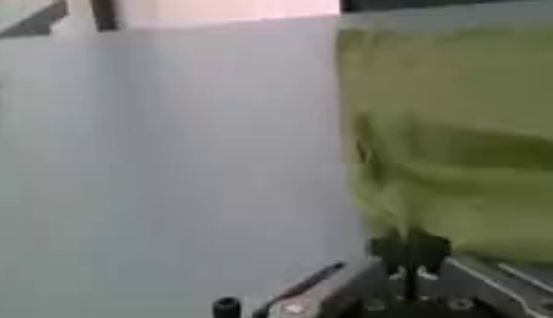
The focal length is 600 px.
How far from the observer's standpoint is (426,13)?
542mm

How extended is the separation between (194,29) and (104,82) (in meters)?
0.13

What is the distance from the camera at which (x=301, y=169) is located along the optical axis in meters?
0.30

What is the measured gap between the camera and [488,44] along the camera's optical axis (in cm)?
42.0

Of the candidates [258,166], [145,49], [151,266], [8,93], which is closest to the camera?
[151,266]

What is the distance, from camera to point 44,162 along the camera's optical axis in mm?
353

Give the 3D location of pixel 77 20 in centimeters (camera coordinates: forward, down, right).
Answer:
(182.0, -40.6, -57.4)

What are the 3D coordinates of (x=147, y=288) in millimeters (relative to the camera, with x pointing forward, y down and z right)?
(240, 48, -47)

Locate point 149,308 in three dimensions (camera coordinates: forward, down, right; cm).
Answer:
(23.0, 5.3, -4.4)

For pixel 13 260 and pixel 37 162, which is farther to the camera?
pixel 37 162

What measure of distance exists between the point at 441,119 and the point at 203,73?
199 millimetres

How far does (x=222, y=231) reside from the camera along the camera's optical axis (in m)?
0.27

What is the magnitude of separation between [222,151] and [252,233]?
0.273ft

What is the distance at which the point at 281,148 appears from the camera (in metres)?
0.33

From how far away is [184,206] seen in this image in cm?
29.0

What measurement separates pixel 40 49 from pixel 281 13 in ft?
3.93

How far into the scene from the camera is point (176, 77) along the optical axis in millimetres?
456

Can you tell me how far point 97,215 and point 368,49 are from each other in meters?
0.23

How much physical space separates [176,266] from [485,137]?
0.506 feet

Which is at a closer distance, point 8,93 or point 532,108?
point 532,108

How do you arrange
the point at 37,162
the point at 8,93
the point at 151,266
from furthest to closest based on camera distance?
1. the point at 8,93
2. the point at 37,162
3. the point at 151,266

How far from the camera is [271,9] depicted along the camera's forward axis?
1.70 m

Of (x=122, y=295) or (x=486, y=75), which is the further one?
(x=486, y=75)
